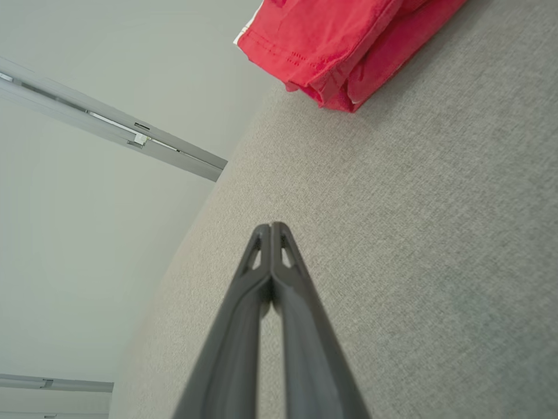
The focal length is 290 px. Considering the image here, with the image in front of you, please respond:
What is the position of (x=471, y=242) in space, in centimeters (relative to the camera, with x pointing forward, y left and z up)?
(11.7, -7.6, -1.3)

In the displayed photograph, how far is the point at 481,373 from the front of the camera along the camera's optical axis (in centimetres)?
10.6

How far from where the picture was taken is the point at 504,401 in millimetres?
100

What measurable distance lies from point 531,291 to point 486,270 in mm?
15

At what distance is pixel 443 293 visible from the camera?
0.12 meters

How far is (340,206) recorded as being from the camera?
17.9cm

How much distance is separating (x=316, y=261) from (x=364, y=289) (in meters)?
0.04

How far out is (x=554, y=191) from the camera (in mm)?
101

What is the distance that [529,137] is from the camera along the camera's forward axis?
0.11m

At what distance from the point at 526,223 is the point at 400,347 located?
2.78 inches

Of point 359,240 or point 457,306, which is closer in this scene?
point 457,306

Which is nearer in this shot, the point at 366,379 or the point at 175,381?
the point at 366,379

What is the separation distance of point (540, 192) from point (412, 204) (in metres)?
0.05

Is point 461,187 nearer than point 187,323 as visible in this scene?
Yes

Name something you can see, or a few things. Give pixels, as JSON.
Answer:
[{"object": "red garment", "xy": [347, 46]}]

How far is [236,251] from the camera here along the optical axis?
0.28 meters

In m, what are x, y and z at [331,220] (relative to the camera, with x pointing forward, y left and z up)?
(0.183, -0.032, -0.007)

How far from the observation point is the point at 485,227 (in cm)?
11.5
